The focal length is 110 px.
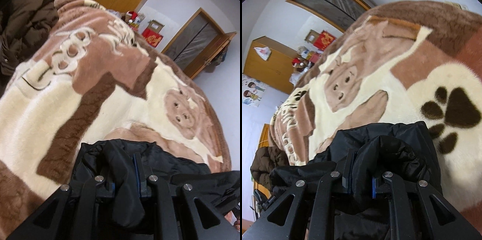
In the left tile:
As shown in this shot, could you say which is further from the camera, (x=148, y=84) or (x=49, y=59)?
(x=148, y=84)

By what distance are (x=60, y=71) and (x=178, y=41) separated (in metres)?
2.88

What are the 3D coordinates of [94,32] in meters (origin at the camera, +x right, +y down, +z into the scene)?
(-0.101, -0.341, 0.335)

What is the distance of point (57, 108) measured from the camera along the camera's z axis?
9.63 inches

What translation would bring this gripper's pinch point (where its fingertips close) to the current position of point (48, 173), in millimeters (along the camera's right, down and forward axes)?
(-141, 55, 36)

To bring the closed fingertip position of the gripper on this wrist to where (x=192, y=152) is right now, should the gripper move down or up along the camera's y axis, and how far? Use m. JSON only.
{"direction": "down", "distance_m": 0.089}

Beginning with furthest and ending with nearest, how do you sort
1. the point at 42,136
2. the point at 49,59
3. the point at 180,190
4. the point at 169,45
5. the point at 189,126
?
the point at 169,45
the point at 189,126
the point at 49,59
the point at 42,136
the point at 180,190

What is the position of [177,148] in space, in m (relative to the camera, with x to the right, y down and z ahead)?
(0.202, 0.099, 0.357)

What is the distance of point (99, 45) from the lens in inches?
13.48

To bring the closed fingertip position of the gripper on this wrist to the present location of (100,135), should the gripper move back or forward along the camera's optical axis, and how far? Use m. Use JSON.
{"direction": "forward", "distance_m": 0.134}

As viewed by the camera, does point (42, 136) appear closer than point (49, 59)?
Yes

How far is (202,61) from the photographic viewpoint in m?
1.55

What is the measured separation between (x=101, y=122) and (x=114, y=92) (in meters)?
0.13

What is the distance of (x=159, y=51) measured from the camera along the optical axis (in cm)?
210.4

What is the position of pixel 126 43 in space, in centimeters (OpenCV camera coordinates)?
(2.5, -36.9, 45.6)

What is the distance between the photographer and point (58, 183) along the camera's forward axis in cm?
16.2

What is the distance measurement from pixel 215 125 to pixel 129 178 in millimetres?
912

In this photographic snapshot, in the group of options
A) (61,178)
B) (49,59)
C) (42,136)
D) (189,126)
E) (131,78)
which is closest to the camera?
(61,178)

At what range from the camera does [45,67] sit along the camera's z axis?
0.806ft

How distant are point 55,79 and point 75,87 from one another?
62 mm

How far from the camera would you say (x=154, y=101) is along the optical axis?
44.2cm

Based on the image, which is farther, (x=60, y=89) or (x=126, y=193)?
(x=60, y=89)

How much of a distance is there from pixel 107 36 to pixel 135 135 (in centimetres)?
38.8

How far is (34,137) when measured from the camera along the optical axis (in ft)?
0.61

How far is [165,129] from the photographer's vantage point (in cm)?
38.4

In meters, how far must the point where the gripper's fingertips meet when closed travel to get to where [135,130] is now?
0.19

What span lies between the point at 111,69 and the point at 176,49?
2.75 meters
